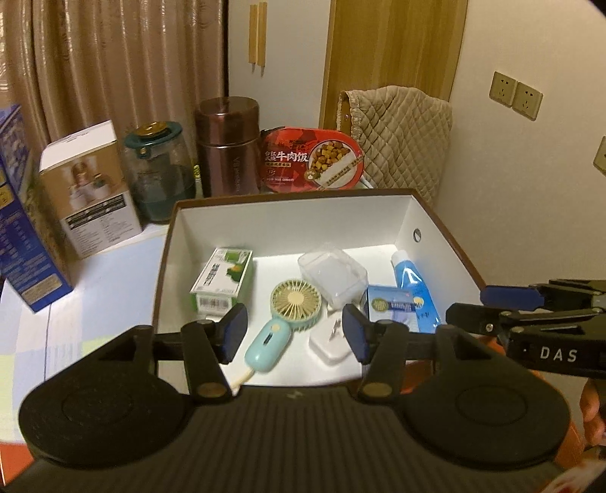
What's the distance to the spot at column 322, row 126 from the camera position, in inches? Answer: I'd estimate 24.4 inches.
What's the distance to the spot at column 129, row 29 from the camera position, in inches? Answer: I'd estimate 30.4 inches.
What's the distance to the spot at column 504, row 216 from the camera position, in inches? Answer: I'd estimate 27.9 inches.
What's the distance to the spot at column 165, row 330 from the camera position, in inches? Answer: I'd estimate 9.2 inches.
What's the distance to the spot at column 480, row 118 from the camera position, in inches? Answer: I'd estimate 26.8 inches.
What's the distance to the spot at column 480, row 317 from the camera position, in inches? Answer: I'd estimate 5.9 inches.
